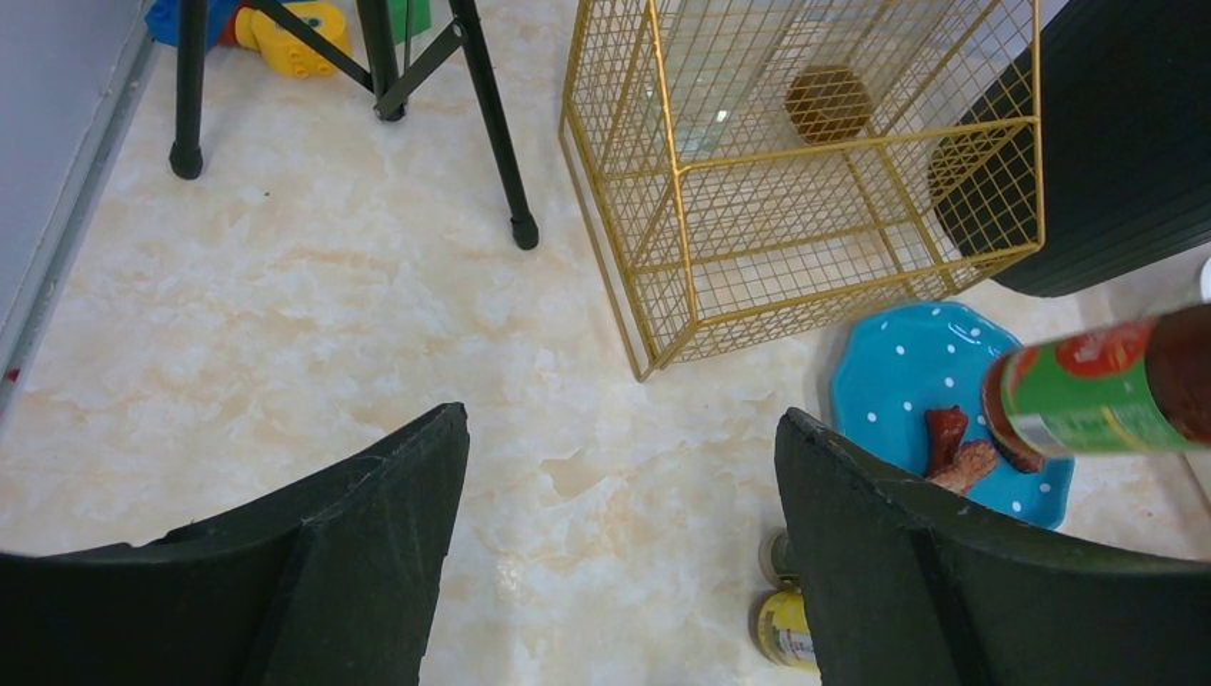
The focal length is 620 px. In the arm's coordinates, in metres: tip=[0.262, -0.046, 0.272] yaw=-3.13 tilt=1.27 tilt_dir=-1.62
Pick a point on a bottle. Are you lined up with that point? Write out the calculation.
Bottle: pixel (1098, 392)
Spot straight below the gripper: (531, 532)
Error right in the picture: about 0.207 m
Error up in the picture: about 0.038 m
Picture right, in the arm's axes = (cos(yaw), sin(yaw)) = (cos(-3.13), sin(-3.13)) = (-1.000, -0.012)
Picture up, in the arm's axes = (-sin(yaw), cos(yaw)) = (0.012, -1.000)
Move = error right * picture right + error up * picture up = 0.207 * (-1.000, -0.012) + 0.038 * (0.012, -1.000) = (-0.207, -0.040) m
New position = tip + move = (0.262, -0.046) + (-0.207, -0.040) = (0.055, -0.086) m
Distance to move = sqrt((-0.207)^2 + (-0.040)^2) = 0.211 m
Lined up (within 0.02 m)? 0.211 >= 0.02, so no
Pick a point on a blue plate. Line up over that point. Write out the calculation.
Blue plate: pixel (923, 350)
Spot straight below the gripper: (531, 532)
Error right in the picture: about 0.296 m
Error up in the picture: about 0.142 m
Picture right, in the arm's axes = (cos(yaw), sin(yaw)) = (cos(-3.13), sin(-3.13)) = (-1.000, -0.012)
Picture up, in the arm's axes = (-sin(yaw), cos(yaw)) = (0.012, -1.000)
Move = error right * picture right + error up * picture up = 0.296 * (-1.000, -0.012) + 0.142 * (0.012, -1.000) = (-0.294, -0.146) m
New position = tip + move = (0.262, -0.046) + (-0.294, -0.146) = (-0.032, -0.192) m
Distance to move = sqrt((-0.294)^2 + (-0.146)^2) = 0.328 m
Lined up before the move (within 0.02 m)? 0.328 >= 0.02, so no
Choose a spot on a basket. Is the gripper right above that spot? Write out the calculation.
Basket: pixel (754, 185)
Spot straight below the gripper: (531, 532)
Error right in the picture: about 0.167 m
Error up in the picture: about 0.279 m
Picture right, in the arm's axes = (cos(yaw), sin(yaw)) = (cos(-3.13), sin(-3.13)) = (-1.000, -0.012)
Picture up, in the arm's axes = (-sin(yaw), cos(yaw)) = (0.012, -1.000)
Move = error right * picture right + error up * picture up = 0.167 * (-1.000, -0.012) + 0.279 * (0.012, -1.000) = (-0.164, -0.281) m
New position = tip + move = (0.262, -0.046) + (-0.164, -0.281) = (0.098, -0.327) m
Distance to move = sqrt((-0.164)^2 + (-0.281)^2) = 0.325 m
Lined up (within 0.02 m)? 0.325 >= 0.02, so no
